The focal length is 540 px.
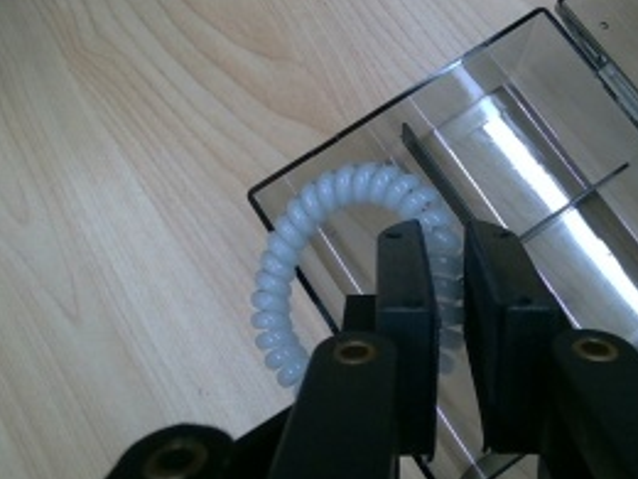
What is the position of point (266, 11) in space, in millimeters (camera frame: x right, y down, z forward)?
(-23, -103, 243)

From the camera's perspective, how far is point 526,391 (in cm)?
7.0

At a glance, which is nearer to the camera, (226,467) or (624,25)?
(226,467)

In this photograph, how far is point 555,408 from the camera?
63 mm

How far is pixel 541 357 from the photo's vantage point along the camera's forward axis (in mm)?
69

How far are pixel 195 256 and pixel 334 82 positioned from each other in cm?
9.4

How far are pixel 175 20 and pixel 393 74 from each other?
4.02 inches

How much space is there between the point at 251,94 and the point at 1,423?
0.163m

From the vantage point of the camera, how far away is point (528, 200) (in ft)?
0.682

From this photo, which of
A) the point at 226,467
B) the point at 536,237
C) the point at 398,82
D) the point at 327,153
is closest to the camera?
the point at 226,467

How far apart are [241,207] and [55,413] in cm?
10.6

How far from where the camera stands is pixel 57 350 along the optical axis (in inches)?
9.00

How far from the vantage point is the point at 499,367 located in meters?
0.070

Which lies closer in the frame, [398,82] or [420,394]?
[420,394]

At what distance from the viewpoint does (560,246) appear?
20.1 centimetres

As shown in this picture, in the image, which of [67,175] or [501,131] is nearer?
[501,131]

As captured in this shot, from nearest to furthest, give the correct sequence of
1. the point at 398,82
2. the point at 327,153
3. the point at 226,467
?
the point at 226,467 < the point at 327,153 < the point at 398,82

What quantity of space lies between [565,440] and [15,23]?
0.942 ft

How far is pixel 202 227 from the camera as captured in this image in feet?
0.750

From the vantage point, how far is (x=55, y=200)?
0.241 metres

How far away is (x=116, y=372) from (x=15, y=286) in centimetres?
5.6

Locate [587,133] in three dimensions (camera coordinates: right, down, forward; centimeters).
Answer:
(11.2, -4.4, 20.7)

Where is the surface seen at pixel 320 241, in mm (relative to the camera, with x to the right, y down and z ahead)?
(1, 1, 218)
